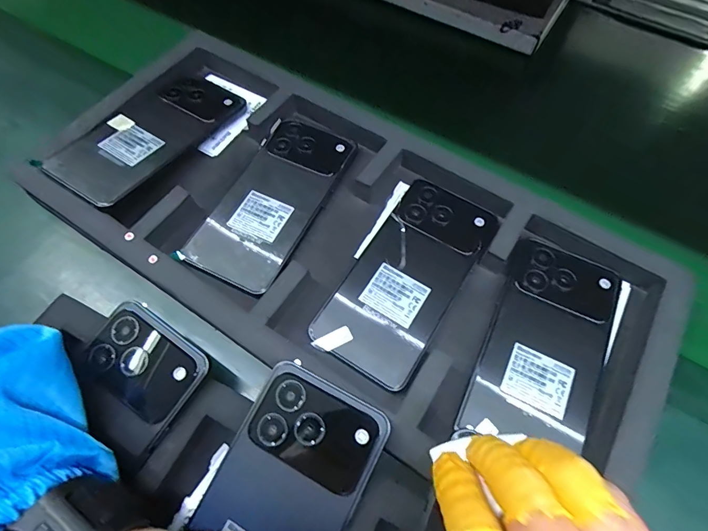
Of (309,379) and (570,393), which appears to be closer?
(309,379)

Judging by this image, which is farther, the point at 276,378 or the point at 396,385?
the point at 396,385

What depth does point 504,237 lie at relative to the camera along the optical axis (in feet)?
0.994

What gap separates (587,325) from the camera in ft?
0.936

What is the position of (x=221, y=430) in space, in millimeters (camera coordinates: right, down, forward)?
(-84, 104, 256)

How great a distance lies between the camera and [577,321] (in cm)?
28.7

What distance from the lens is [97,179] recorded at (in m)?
0.306

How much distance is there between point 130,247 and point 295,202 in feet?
0.411

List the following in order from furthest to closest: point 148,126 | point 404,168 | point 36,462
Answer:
point 148,126, point 404,168, point 36,462

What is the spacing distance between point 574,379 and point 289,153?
27.6 centimetres

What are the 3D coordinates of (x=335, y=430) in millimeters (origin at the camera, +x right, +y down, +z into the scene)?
(-10, 92, 226)

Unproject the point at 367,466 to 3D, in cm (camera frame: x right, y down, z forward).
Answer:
(0.7, 10.9, 22.0)

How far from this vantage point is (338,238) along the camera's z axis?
320 mm

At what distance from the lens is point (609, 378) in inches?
10.99

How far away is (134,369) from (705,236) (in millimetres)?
1357

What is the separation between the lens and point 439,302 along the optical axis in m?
0.293

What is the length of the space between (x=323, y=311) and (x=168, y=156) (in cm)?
18.6

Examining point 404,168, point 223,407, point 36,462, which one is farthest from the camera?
point 404,168

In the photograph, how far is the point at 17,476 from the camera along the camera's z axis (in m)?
0.171

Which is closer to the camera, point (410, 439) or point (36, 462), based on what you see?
point (36, 462)

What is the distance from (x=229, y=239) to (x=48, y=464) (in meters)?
0.173

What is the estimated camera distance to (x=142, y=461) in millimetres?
230

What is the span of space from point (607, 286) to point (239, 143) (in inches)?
12.82
